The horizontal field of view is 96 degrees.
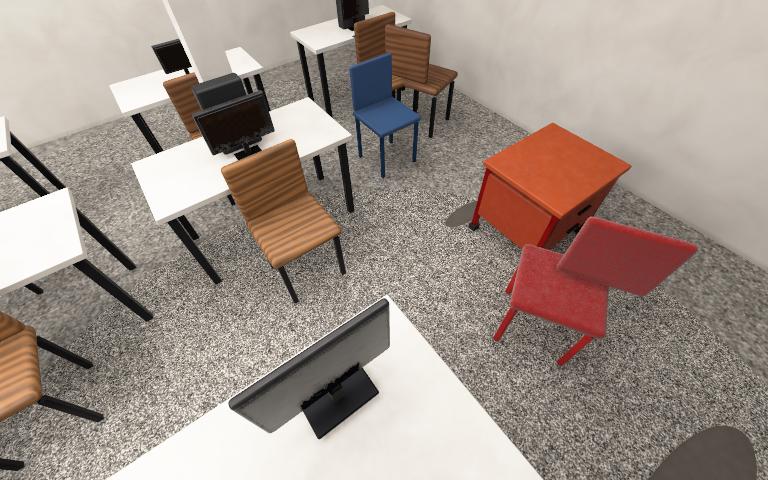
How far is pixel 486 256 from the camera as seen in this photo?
256.9cm

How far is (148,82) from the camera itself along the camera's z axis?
2781mm

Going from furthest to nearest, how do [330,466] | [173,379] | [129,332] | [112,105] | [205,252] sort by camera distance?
1. [112,105]
2. [205,252]
3. [129,332]
4. [173,379]
5. [330,466]

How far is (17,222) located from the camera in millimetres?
1869

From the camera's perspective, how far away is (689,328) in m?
2.195

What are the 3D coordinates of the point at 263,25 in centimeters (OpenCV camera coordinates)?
(-141.2, -251.3, 406.8)

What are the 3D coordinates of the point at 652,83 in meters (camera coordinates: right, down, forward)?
(1.899, -1.107, 2.455)

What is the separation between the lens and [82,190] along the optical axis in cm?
310.0

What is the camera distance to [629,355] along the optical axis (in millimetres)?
2098

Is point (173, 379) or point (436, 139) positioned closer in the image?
point (173, 379)

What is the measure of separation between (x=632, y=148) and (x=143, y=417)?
12.592ft

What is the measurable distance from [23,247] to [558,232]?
2974mm

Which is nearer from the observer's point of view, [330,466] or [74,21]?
[330,466]

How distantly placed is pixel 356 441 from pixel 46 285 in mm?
2690

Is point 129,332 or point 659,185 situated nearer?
point 129,332

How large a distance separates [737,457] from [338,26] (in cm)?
422.2

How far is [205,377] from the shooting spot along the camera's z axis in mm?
2069

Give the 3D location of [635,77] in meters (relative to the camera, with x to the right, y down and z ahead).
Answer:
(1.827, -1.180, 2.522)

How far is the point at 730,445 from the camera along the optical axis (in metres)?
1.798

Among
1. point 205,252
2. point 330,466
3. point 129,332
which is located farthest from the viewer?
point 205,252

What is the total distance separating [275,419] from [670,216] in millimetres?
3220

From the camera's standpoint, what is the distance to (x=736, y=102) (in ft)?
7.053

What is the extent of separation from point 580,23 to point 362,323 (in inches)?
116.66
